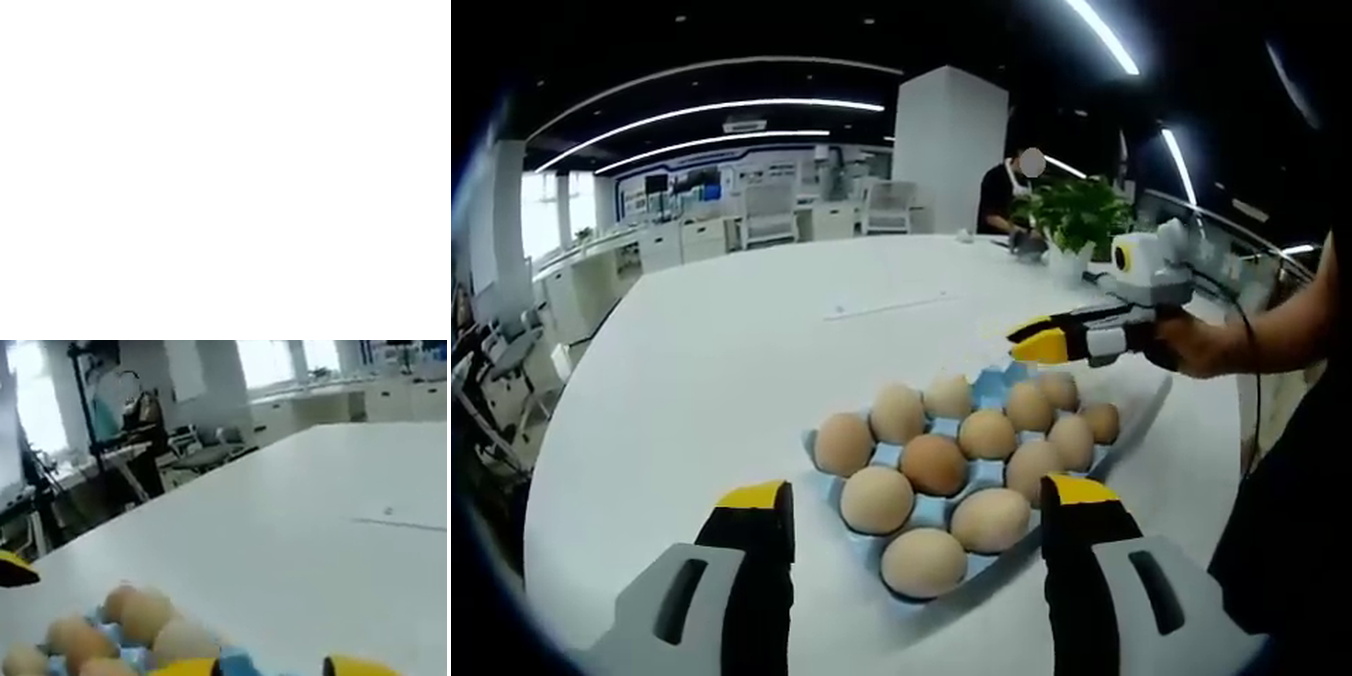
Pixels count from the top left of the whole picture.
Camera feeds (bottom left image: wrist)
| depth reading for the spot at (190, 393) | 4.24 meters |
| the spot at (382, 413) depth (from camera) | 2.29 meters |
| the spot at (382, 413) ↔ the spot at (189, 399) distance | 2.77 meters |
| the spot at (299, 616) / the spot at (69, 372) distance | 4.83 meters |
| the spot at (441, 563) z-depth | 0.23 meters |
